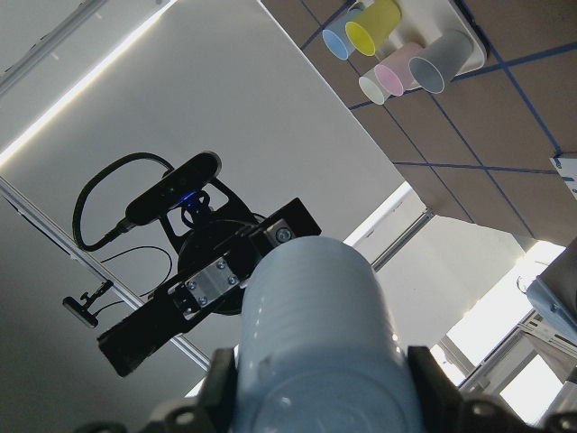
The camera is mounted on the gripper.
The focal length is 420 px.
How much distance separates the camera from the spot at (526,329)? A rough figure will do. -> 1.62 m
What's nearer the camera in this picture, the spot at (219,30) or the spot at (27,56)? -> The spot at (27,56)
What's the range from the camera to the spot at (452,70)? A rough figure will do. -> 0.68 m
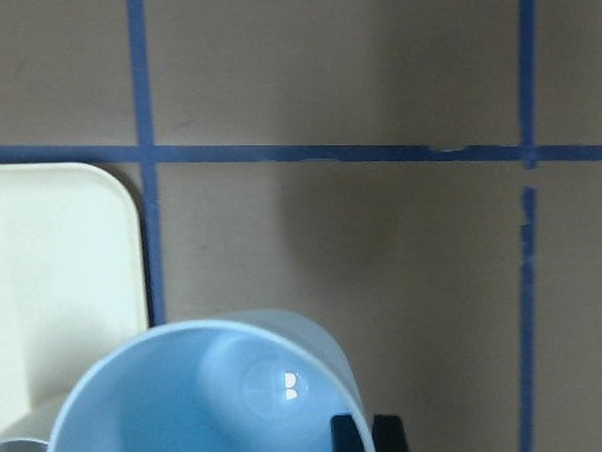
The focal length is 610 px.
How much distance separates the camera from the spot at (319,190)? A rough figure will do. -> 0.38 m
What's the range from the camera to the spot at (173,307)? A rough figure will do. -> 0.39 m
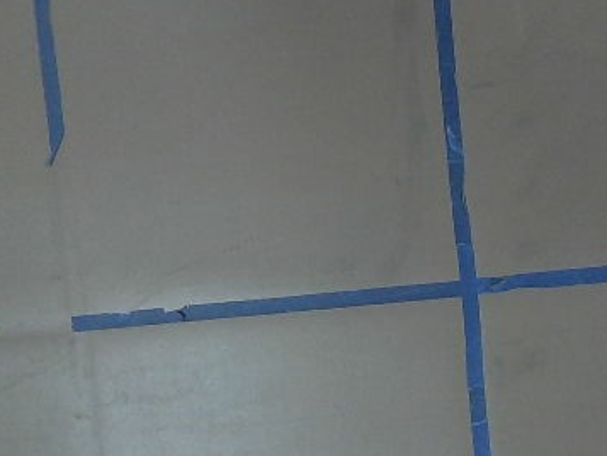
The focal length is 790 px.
How much distance separates the camera from the spot at (376,19)? A rough figure will do. -> 0.48 m
What's the range from the camera to the spot at (337,70)? A rough figure will do. -> 0.49 m
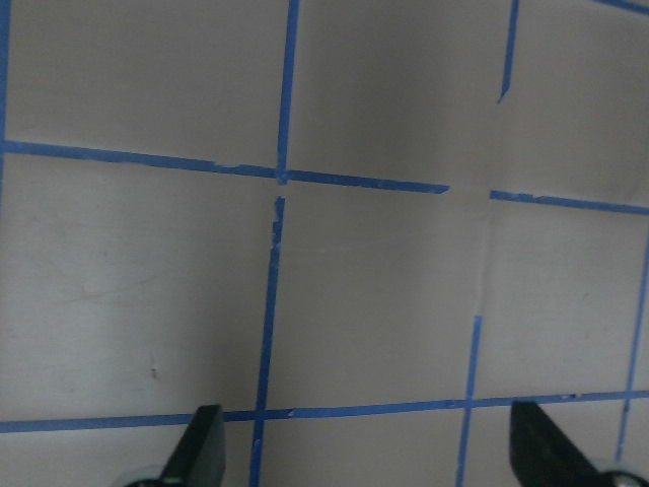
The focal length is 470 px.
How much distance separates the camera from the spot at (6,428)? A rough figure will do. -> 0.40 m
What's the range from the camera to the spot at (447,204)? A rough figure will do. -> 0.51 m
